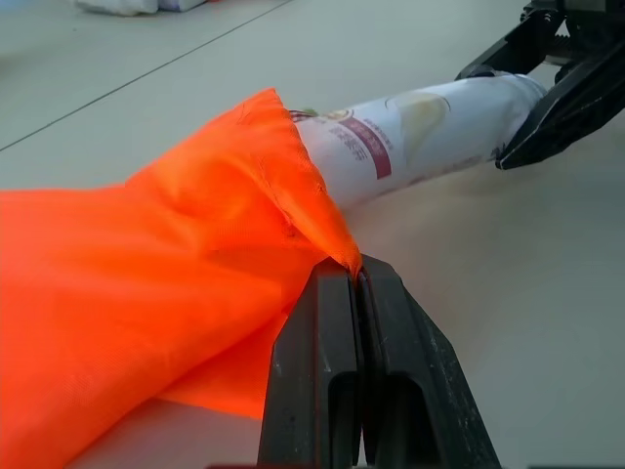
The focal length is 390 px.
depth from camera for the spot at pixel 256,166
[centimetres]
11.2 centimetres

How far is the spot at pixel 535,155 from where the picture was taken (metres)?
0.170 metres

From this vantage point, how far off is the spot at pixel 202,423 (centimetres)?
12.2 centimetres

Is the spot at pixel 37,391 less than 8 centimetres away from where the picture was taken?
no

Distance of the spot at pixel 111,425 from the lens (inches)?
4.8 inches

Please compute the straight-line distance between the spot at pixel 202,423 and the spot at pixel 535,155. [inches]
6.8 inches

